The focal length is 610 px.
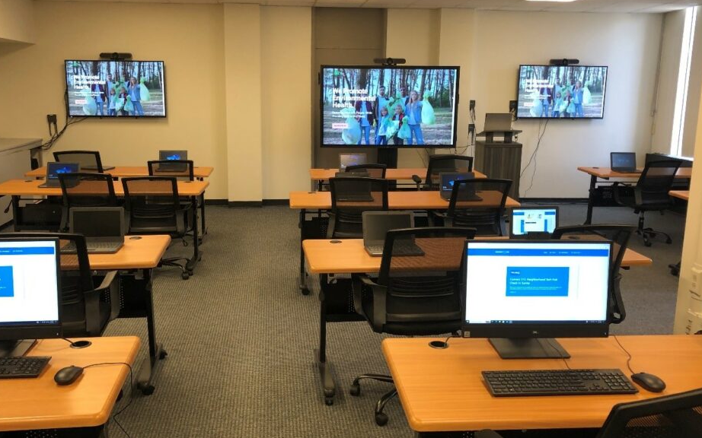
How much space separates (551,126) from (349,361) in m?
6.40

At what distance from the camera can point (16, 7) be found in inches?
294

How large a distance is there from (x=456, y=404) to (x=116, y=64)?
7682mm

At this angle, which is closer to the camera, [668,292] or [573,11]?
[668,292]

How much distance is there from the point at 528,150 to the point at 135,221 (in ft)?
19.6

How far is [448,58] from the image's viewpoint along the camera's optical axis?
27.8ft

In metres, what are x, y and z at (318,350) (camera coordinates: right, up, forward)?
(-0.21, -0.85, 3.90)

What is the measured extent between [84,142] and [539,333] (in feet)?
25.3

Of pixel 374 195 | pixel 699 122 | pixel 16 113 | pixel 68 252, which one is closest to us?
pixel 68 252

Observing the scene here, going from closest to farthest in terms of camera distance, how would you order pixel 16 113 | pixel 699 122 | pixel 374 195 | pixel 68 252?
1. pixel 68 252
2. pixel 699 122
3. pixel 374 195
4. pixel 16 113

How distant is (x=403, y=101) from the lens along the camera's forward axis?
324 inches

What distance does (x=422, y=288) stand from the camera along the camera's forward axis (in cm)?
318

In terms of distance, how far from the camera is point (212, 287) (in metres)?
5.31

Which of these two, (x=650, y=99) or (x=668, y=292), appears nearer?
(x=668, y=292)

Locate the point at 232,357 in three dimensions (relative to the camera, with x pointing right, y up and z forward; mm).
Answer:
(-765, -892, 3908)

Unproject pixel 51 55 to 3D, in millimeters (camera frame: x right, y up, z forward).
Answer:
(-4030, 2196, 8166)

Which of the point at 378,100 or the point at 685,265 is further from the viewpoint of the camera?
the point at 378,100

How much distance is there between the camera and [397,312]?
3.16m

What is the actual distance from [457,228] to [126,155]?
6786mm

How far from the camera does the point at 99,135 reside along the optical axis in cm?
845

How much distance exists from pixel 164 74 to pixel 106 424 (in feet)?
23.2

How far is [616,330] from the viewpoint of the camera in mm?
4610

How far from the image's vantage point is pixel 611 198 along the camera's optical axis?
328 inches
